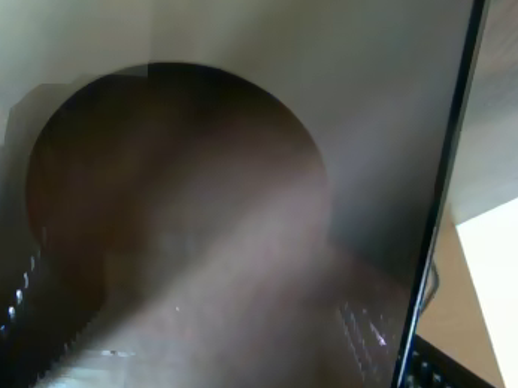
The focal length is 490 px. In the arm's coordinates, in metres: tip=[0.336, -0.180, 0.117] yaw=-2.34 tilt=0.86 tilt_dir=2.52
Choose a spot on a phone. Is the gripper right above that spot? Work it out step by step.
Phone: at (196, 217)
Where the gripper would land: (193, 357)
Gap right in the image ≈ 0.005 m
Gap up in the image ≈ 0.028 m
Image right, in the arm's axes = (cos(yaw), sin(yaw)) = (cos(-2.34), sin(-2.34)) = (-0.696, -0.718)
Image up, in the arm's axes = (-sin(yaw), cos(yaw)) = (0.718, -0.696)
Move = gap right × image right + gap up × image up = 0.005 × (-0.696, -0.718) + 0.028 × (0.718, -0.696) = (0.017, -0.023) m
Target = tip + move = (0.336, -0.180) + (0.017, -0.023) = (0.353, -0.203) m
Distance to move = √(0.017² + (-0.023)²) = 0.029 m
Lined up (within 0.02 m)? 0.029 ≥ 0.02, so no
